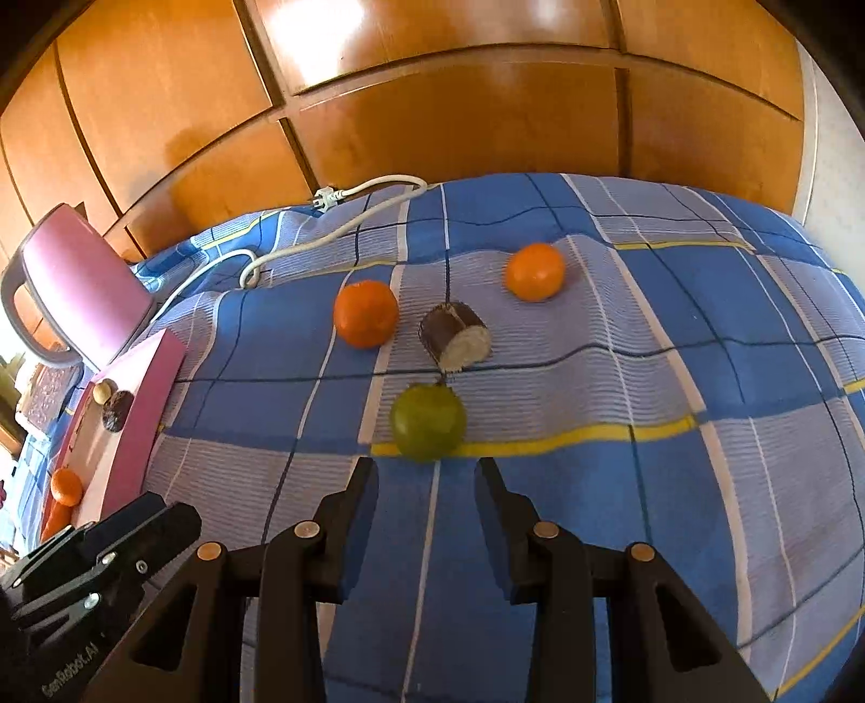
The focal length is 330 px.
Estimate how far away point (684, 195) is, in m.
0.246
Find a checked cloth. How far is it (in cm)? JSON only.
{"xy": [676, 487], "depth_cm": 10.6}
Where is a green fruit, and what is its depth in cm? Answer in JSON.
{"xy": [428, 422], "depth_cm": 13.6}
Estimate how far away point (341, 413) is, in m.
0.176
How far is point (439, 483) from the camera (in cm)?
13.9
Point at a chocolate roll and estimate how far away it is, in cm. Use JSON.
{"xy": [456, 337], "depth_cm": 15.7}
